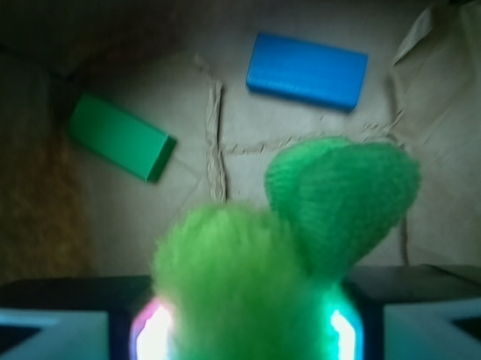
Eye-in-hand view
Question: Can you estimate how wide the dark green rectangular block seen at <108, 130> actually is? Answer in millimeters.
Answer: ~29 mm

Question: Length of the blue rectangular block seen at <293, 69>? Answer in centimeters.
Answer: ~6.1 cm

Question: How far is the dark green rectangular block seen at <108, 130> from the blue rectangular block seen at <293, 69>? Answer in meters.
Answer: ~0.113 m

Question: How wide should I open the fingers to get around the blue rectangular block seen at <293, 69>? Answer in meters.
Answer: ~0.031 m

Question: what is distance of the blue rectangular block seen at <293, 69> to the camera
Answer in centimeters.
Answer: ~15.7 cm

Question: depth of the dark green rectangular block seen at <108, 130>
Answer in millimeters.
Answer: ~172 mm

